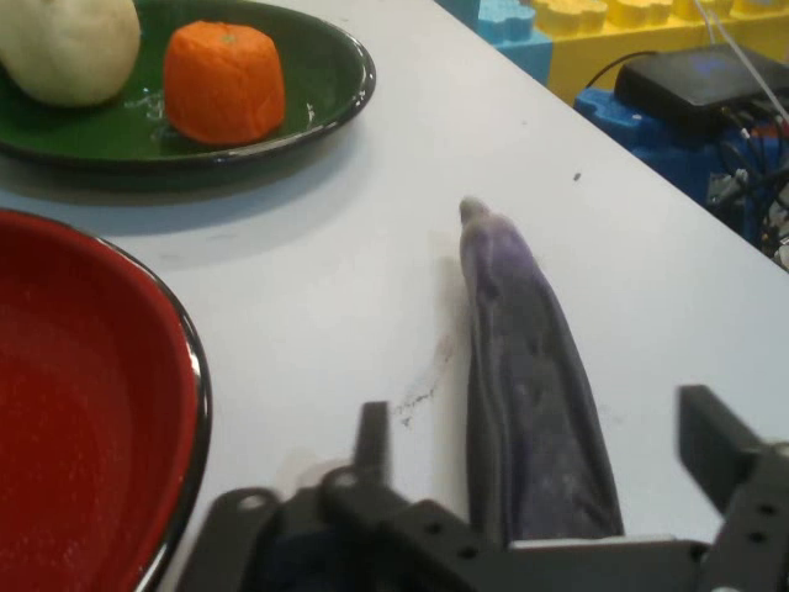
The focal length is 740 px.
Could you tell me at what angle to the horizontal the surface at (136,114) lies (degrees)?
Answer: 3
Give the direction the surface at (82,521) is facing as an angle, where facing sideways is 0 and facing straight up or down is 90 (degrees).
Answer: 83
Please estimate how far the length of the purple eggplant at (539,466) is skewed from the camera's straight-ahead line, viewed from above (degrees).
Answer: 3
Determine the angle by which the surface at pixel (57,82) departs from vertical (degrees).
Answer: 15
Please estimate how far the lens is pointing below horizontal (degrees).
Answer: 39
